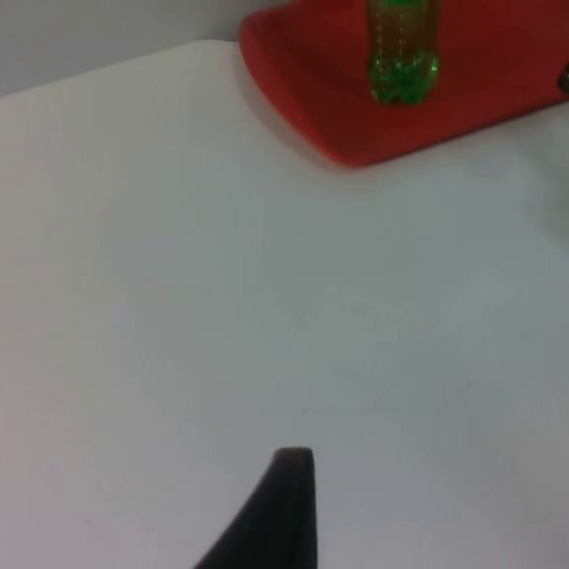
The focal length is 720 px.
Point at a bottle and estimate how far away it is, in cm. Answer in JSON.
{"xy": [403, 62], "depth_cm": 61.7}
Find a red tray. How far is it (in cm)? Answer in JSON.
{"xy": [503, 48], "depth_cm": 69.7}
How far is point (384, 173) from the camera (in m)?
0.598
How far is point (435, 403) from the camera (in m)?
0.457
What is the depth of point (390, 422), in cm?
45.0
